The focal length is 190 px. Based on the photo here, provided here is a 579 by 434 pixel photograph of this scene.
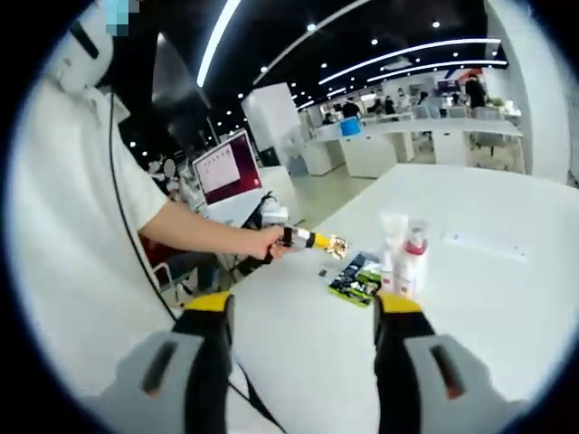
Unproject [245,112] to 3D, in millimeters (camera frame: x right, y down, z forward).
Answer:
(-1574, -2832, 4679)

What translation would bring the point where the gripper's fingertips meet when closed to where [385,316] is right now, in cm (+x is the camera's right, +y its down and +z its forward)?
(3.1, -0.4, -5.0)

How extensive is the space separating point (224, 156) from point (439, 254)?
2.748 feet

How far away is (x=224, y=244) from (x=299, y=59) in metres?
4.821

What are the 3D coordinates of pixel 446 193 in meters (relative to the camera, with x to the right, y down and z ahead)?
(0.606, -0.080, 0.618)

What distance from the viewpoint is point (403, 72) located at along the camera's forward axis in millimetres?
3870

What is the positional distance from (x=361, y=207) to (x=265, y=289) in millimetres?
510

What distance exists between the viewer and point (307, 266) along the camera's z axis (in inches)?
23.07

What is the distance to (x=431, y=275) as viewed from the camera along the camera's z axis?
0.367 m

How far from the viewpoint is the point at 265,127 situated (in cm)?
452.4

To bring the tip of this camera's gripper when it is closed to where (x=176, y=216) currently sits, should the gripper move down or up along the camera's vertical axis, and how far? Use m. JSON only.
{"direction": "up", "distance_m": 0.046}

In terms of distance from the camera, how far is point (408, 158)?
3073 mm

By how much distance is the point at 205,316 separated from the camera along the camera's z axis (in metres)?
0.075

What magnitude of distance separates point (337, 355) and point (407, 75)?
6.362m

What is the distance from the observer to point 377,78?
14.798ft

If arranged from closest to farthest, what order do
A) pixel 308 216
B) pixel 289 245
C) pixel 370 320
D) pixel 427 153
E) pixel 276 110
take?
pixel 370 320
pixel 289 245
pixel 308 216
pixel 427 153
pixel 276 110

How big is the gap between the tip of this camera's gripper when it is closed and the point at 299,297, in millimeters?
392

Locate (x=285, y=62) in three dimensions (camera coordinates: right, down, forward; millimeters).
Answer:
(-374, -3552, 3455)

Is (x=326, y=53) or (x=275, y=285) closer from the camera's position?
(x=275, y=285)

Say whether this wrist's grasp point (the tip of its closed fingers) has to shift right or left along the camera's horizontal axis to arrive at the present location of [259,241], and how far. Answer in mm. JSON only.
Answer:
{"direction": "left", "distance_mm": 110}

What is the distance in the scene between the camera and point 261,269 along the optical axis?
646 mm

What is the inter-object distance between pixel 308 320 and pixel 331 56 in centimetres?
538.1

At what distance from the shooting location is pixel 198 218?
1.225 ft

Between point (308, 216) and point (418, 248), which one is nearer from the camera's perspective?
point (418, 248)

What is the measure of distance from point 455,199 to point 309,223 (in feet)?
6.671

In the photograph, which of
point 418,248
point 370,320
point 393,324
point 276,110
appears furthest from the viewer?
point 276,110

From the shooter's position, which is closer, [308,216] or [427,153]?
[308,216]
